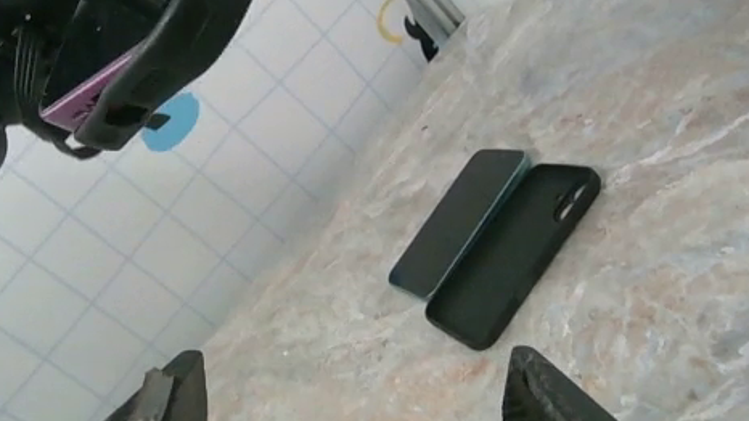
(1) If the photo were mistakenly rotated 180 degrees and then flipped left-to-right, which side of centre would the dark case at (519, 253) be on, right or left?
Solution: right
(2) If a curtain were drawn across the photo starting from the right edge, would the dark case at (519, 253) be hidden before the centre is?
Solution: yes
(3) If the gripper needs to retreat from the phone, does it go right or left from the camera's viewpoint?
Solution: left
